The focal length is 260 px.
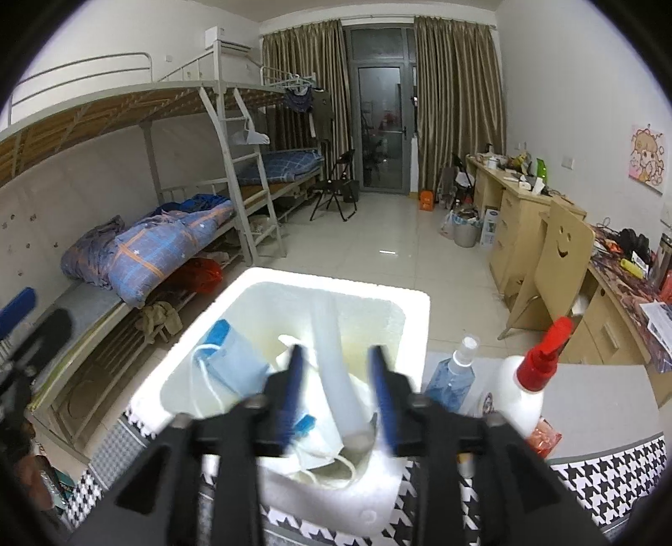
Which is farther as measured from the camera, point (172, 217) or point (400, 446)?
point (172, 217)

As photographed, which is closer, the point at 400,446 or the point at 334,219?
the point at 400,446

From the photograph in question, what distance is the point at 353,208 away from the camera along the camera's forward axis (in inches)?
121.35

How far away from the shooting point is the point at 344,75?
8.559 ft

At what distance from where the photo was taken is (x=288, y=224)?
2770 mm

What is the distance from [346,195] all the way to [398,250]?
133.6cm

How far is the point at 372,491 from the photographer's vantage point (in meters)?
0.088

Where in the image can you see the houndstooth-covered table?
(622, 466)

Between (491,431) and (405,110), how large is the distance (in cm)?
380.5

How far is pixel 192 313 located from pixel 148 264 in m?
0.708

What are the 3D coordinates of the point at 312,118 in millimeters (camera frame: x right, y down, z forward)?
(-295, -2043, 2644)

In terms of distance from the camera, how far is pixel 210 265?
5.417ft

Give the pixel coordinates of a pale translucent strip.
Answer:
[336,370]

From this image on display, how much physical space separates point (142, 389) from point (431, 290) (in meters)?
1.755

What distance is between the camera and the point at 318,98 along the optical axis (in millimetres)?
2572

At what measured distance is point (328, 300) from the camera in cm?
21.9

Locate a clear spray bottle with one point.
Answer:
[454, 378]

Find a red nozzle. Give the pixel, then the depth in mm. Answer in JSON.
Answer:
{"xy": [539, 366], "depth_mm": 125}

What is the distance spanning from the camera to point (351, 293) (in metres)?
0.210

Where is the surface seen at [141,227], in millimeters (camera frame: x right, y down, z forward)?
(-1006, -302, 1026)

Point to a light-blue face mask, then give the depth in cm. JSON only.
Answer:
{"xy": [235, 361], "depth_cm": 18.4}

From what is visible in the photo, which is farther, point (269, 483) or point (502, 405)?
point (502, 405)

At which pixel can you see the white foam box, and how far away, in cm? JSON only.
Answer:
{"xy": [416, 307], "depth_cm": 19.0}
